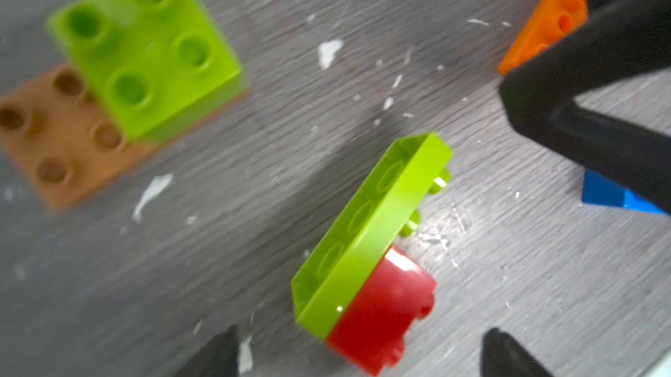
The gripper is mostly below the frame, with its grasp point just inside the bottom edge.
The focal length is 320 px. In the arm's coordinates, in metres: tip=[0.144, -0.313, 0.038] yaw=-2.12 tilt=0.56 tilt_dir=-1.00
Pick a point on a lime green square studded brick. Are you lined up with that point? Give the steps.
Lime green square studded brick: pixel (139, 35)
Going straight down, the gripper lands at: (335, 319)
Error right in the image ≈ -0.055 m
Error up in the image ≈ 0.080 m
Image right, in the arm's axes = (cos(yaw), sin(yaw)) = (cos(-2.12), sin(-2.12)) = (-0.522, -0.853)
Image up, in the arm's axes = (-sin(yaw), cos(yaw)) = (0.853, -0.522)
Move = error right · image right + error up · image up = -0.055 · (-0.522, -0.853) + 0.080 · (0.853, -0.522) = (0.097, 0.005) m
New position = tip + move = (0.144, -0.313) + (0.097, 0.005) = (0.241, -0.308) m
Distance to move = √(0.097² + 0.005²) = 0.097 m
Lined up (within 0.02 m)? 0.097 ≥ 0.02, so no
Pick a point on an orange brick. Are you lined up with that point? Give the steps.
Orange brick: pixel (560, 13)
Going straight down, the gripper lands at: (335, 319)
Error right in the image ≈ 0.090 m
Error up in the image ≈ 0.111 m
Image right, in the arm's axes = (cos(yaw), sin(yaw)) = (cos(-2.12), sin(-2.12)) = (-0.522, -0.853)
Image up, in the arm's axes = (-sin(yaw), cos(yaw)) = (0.853, -0.522)
Move = error right · image right + error up · image up = 0.090 · (-0.522, -0.853) + 0.111 · (0.853, -0.522) = (0.048, -0.135) m
New position = tip + move = (0.144, -0.313) + (0.048, -0.135) = (0.192, -0.448) m
Distance to move = √(0.048² + (-0.135)²) = 0.143 m
Lined up (within 0.02 m)? 0.143 ≥ 0.02, so no
